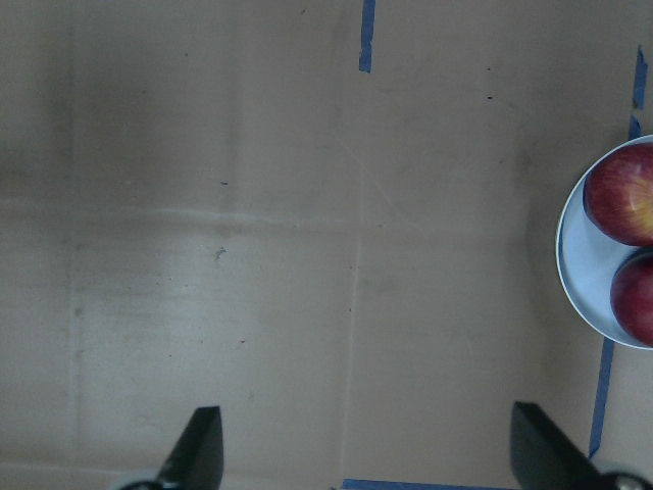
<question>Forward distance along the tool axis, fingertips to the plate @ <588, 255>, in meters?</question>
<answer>It's 0.247 m.</answer>
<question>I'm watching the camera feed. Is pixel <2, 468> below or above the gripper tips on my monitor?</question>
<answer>In the picture, pixel <2, 468> is below the gripper tips.</answer>
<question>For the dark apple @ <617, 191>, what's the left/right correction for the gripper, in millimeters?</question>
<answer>I'd say 196 mm to the right.</answer>
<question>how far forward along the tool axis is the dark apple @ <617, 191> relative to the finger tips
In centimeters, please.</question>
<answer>I'd say 19.4 cm.</answer>
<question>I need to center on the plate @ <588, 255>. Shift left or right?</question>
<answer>Confirmed: right.</answer>
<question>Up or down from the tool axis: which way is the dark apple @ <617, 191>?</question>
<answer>Move up.</answer>
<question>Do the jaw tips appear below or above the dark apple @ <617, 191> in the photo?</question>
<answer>In the photo, the jaw tips are below the dark apple @ <617, 191>.</answer>
